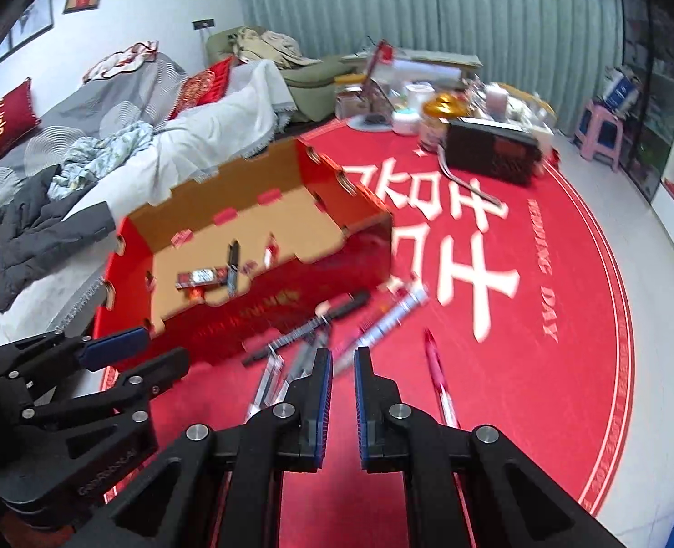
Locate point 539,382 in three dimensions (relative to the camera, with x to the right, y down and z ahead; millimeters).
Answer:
(181, 96, 188)

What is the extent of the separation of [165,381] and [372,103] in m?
0.798

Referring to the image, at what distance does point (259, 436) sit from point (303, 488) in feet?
0.515

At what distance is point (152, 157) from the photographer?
844 millimetres

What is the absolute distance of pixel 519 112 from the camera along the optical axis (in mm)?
340

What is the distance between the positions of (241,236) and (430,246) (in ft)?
0.824

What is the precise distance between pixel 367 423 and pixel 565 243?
1.265 ft

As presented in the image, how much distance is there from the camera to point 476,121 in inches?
14.52

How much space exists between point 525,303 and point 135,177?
1148 millimetres

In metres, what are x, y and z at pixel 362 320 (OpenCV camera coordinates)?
(0.023, 0.044, 0.259)

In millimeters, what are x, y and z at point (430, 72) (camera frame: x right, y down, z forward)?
(225, -501, 534)

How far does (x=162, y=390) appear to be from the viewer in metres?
0.118

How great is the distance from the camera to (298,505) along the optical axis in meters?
0.157

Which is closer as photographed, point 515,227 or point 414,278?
point 414,278

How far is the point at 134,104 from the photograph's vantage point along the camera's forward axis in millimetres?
1054

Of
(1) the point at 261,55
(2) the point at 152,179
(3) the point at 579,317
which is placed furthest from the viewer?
(1) the point at 261,55

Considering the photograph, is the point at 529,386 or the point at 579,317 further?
the point at 579,317

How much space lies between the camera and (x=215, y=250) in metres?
0.364

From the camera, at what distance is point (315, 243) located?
341 millimetres

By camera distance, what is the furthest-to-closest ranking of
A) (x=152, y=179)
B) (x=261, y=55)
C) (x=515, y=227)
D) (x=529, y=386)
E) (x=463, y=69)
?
(x=261, y=55)
(x=463, y=69)
(x=152, y=179)
(x=515, y=227)
(x=529, y=386)

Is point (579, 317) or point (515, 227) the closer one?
point (579, 317)

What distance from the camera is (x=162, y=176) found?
0.881m

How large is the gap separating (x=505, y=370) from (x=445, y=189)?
0.932ft
